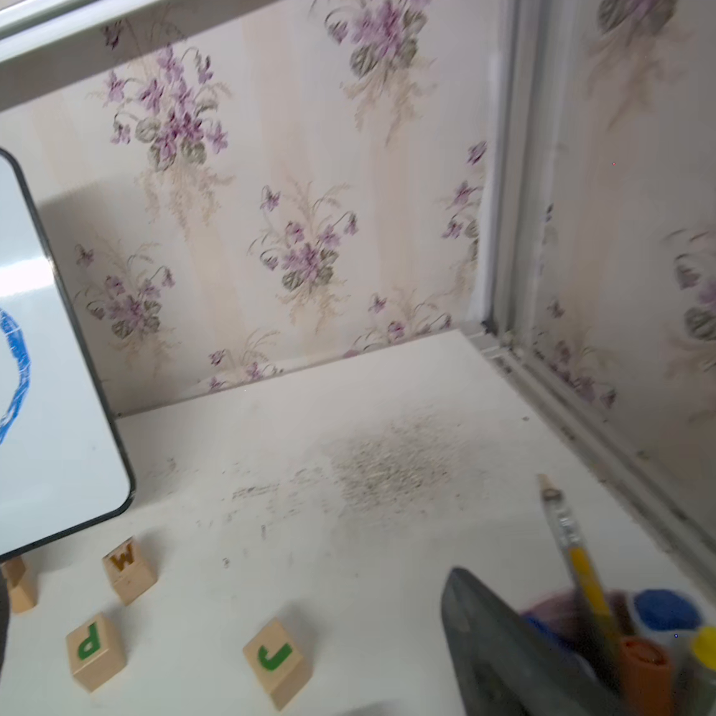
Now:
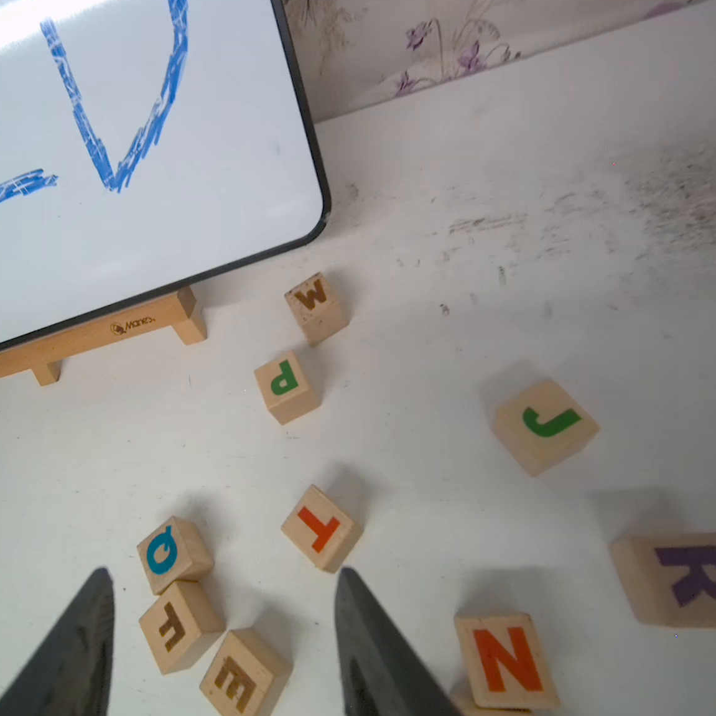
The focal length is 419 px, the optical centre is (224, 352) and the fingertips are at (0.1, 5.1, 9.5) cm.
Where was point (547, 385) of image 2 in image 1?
[273, 624]
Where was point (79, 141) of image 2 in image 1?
out of view
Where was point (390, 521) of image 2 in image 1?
out of view
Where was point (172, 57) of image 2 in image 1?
[17, 390]
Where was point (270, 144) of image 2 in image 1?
[87, 445]
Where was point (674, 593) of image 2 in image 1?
out of view
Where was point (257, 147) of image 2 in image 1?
[78, 447]
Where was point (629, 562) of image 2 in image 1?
out of view
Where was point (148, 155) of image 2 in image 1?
out of view
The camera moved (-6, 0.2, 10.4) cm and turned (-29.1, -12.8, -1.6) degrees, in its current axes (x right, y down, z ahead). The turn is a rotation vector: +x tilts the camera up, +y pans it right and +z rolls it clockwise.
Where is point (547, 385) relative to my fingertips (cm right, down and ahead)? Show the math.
Match in image 1: (273, 624)
Lens distortion: small
Without the rotation = (273, 624) rotated by (29.1, 12.8, 1.6) degrees = (353, 388)
Disparity in x = 353 - 547 = -194 px
Pixels from centre = 353 - 224 = 129 px
Depth = (focal length * move right - pixels from centre * move ahead) / disparity = (419 * (-6) - 129 * 10.4) / (-194) = (-2514 - 1341.6) / (-194) = -3855.6 / (-194) = 19.9 cm
Right of the camera = (x - centre x) * depth / focal length = (547 - 224) * 19.9 / 419 = 15.3 cm
Down from the camera = (y - centre y) * depth / focal length = (385 - 352) * 19.9 / 419 = 1.6 cm
From the fingertips = (right, down, depth) - fingertips = (15.3, 1.6, 19.9) - (0.1, 5.1, 9.5) = (15.2, -3.5, 10.4) cm
If I closed now, would that point be between the fingertips? no
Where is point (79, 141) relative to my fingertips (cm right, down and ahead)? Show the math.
Match in image 1: out of view, so can't triangulate
Depth ~ 26.2 cm
Right of the camera ~ -9.0 cm
Down from the camera ~ -12.3 cm
From the fingertips = (right, down, depth) - fingertips = (-9.0, -12.3, 26.2) - (0.1, 5.1, 9.5) = (-9.1, -17.4, 16.7) cm
If I closed now, would that point be between the fingertips? no
